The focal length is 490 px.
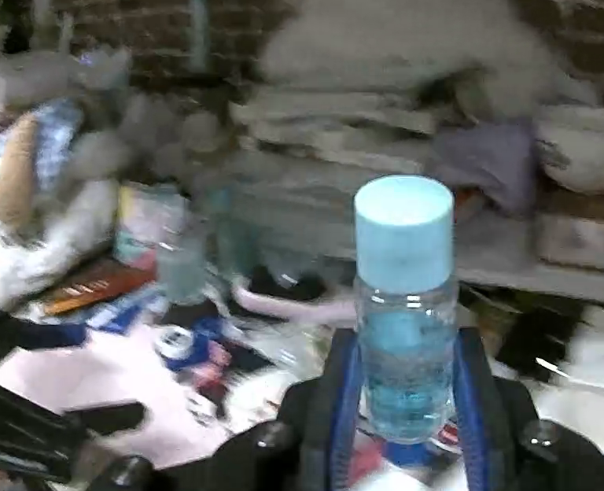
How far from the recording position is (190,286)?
1.608 feet

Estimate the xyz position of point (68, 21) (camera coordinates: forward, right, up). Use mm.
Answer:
(1207, -731, 631)

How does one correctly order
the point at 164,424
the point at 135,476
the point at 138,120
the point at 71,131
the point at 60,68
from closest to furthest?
the point at 135,476
the point at 164,424
the point at 71,131
the point at 138,120
the point at 60,68

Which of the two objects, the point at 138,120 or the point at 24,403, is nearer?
the point at 24,403

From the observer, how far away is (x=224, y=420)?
0.366 metres

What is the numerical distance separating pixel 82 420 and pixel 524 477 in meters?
0.228

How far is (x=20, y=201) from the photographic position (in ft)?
1.393

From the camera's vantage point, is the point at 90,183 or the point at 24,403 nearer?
the point at 24,403

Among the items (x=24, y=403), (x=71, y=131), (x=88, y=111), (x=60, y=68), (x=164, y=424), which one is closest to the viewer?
(x=24, y=403)

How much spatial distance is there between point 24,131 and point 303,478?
19.22 inches

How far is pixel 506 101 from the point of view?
1.556ft

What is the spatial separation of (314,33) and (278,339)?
0.370 m

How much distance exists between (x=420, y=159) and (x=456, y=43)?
6.52 inches

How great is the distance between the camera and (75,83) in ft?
2.452

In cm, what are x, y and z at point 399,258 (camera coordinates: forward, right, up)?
(9.4, 1.9, -0.3)

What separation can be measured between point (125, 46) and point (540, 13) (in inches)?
38.07

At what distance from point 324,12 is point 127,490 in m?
0.601

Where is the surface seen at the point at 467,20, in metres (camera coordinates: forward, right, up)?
(0.486, 0.182, 0.260)

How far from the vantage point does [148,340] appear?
0.454 metres

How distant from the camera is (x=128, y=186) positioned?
0.539 m

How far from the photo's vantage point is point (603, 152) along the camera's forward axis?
33.4 cm

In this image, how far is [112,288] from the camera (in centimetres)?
49.5

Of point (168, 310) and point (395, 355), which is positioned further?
point (168, 310)
